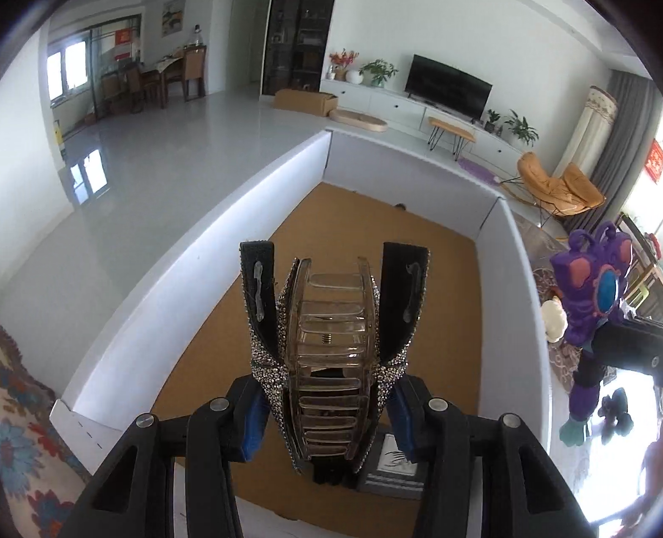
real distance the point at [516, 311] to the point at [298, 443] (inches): 10
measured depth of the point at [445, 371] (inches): 9
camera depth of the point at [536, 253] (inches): 18
